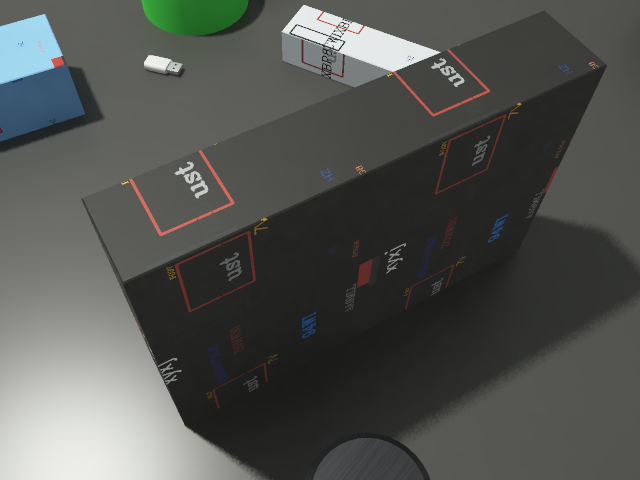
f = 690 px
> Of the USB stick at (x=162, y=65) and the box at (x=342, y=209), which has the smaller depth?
The box
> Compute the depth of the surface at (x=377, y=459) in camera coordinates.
0.350 m
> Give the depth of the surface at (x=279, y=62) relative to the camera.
0.685 m
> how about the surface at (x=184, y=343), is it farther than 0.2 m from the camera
Yes
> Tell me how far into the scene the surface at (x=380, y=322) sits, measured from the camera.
0.528 m
